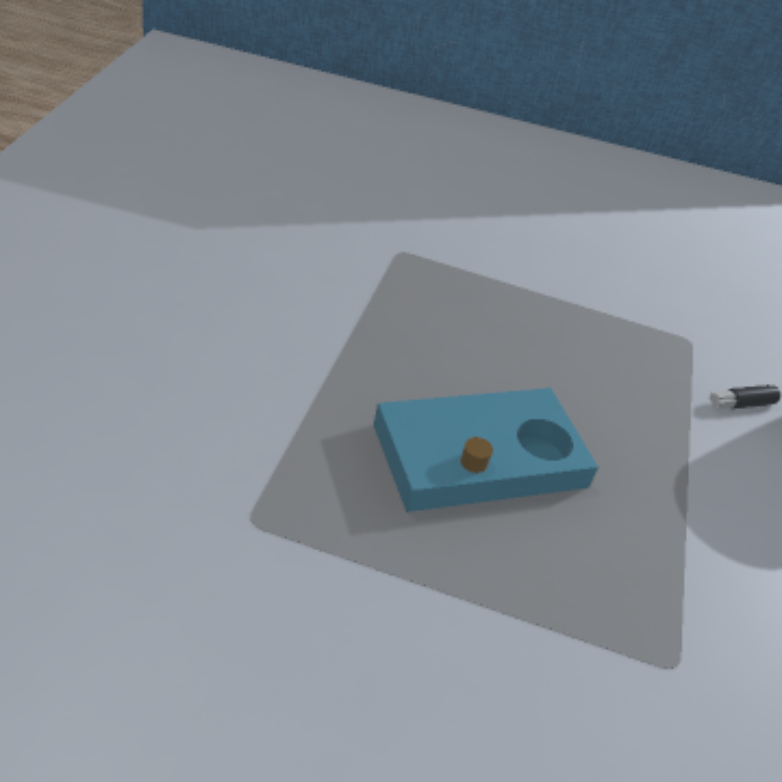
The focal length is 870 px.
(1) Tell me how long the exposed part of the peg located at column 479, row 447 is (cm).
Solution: 1.3
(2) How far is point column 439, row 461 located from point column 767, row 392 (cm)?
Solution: 27.8
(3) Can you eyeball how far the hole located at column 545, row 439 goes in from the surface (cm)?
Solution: 1.8
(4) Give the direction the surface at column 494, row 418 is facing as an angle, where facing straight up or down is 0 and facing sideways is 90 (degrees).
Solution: 0
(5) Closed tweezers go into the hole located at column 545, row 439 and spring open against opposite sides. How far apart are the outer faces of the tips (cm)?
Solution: 3.7
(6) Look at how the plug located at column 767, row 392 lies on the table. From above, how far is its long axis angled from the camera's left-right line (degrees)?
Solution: 17
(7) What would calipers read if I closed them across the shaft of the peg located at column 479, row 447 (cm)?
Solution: 1.7
